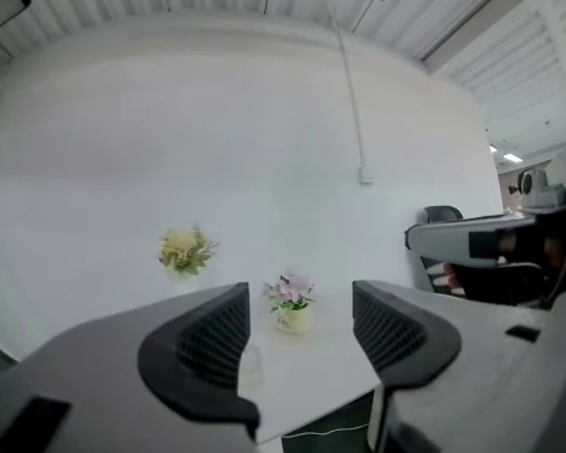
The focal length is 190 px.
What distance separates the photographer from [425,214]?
0.973m

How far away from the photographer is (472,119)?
1.193 meters

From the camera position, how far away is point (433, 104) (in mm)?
1060

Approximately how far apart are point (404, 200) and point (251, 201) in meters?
0.851

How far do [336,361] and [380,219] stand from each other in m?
0.697

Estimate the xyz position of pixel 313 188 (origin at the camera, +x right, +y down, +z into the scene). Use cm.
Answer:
(14.1, -17.9, 84.6)

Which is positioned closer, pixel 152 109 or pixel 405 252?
pixel 152 109

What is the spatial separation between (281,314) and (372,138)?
1001mm

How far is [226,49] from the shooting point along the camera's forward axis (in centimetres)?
77.3

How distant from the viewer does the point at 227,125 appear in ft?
2.558

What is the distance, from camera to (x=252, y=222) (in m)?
0.796

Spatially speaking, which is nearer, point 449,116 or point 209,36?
point 209,36

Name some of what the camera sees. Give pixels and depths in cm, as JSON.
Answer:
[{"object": "small container", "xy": [253, 365], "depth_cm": 50.4}]

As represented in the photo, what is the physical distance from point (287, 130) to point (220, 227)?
54.8cm

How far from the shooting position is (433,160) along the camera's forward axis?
1011 millimetres

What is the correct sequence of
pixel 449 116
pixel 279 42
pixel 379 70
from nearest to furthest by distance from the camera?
pixel 279 42, pixel 379 70, pixel 449 116

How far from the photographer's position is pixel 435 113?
41.47 inches

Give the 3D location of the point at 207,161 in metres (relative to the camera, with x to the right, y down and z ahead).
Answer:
(-0.334, -0.274, 0.765)
